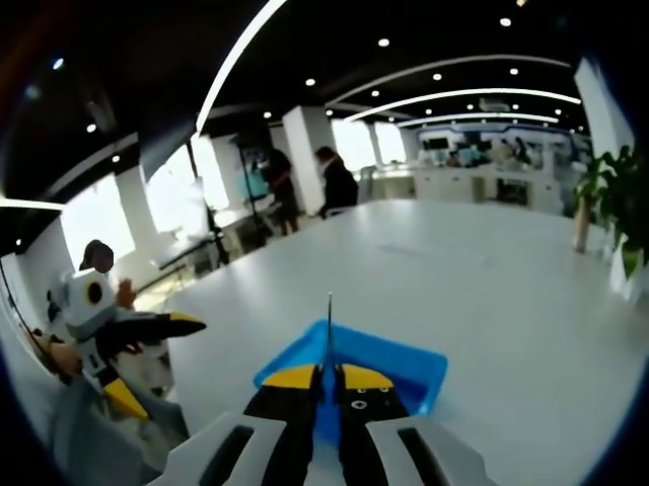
> how far behind the point at <411, 410>, depth-wise, is the point at <170, 346>?
Options: 0.70 m | 1.40 m | 0.35 m | 0.18 m
0.18 m
> Distance of the point at <393, 138> from the lens?
Options: 7.92 m | 5.10 m
5.10 m
> For this image, determine the depth of the point at <327, 175>.
Options: 1.84 m | 3.39 m
1.84 m
> Estimate the true distance between the point at <411, 410> and the point at <476, 280>.
Options: 0.08 m | 0.28 m | 0.15 m
0.28 m
> Say which is more distant from the camera: the point at <380, 421> or the point at <409, 193>.
Options: the point at <409, 193> | the point at <380, 421>
the point at <409, 193>
> The point at <409, 193> is how far from the point at <170, 346>?
Options: 0.71 m | 0.33 m | 3.25 m | 1.52 m
3.25 m
